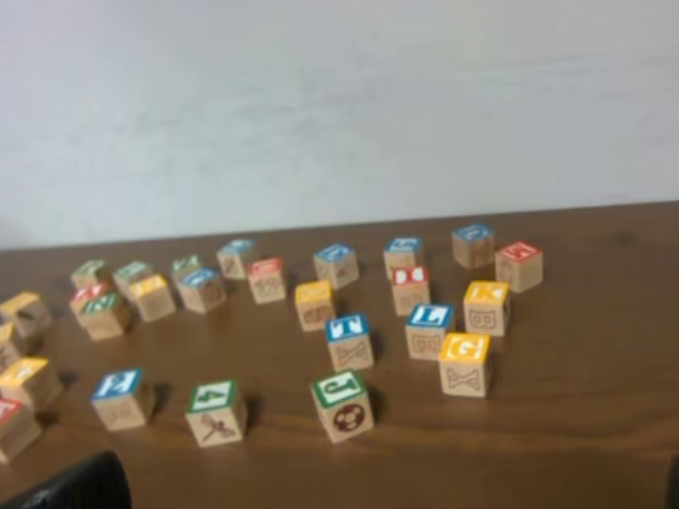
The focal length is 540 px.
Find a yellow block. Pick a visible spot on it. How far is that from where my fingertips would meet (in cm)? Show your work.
Where the fingertips would meet: pixel (389, 497), depth ≈ 9.5 cm
Yellow block: pixel (464, 349), depth ≈ 35.4 cm
Ahead = object depth - fingertip depth = 35.4 - 9.5 = 25.9 cm
Right of the fingertips ≈ 4.9 cm
Down from the fingertips ≈ -0.1 cm
Straight-line distance = √(ahead² + right² + down²) = √(25.9² + 4.9² + (-0.1)²) = 26.4 cm
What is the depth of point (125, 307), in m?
0.509
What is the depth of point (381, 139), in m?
0.585
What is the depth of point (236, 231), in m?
0.675
